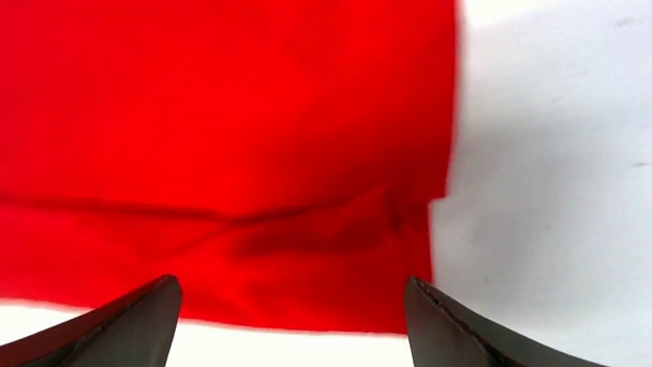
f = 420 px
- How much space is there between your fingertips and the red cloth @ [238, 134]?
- 8.8 centimeters
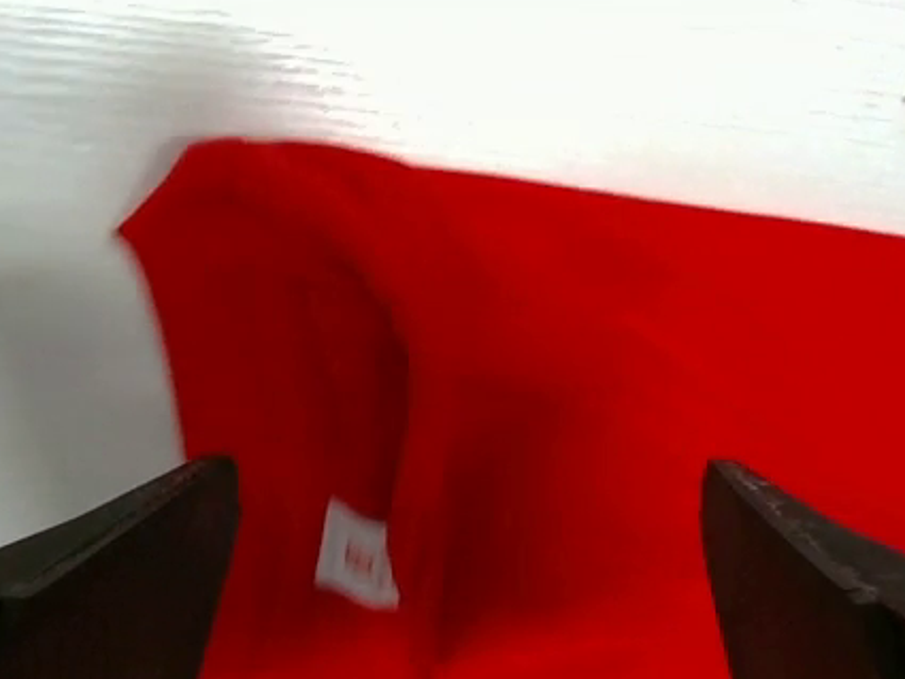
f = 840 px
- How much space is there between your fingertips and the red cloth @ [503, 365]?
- 5.4 centimeters
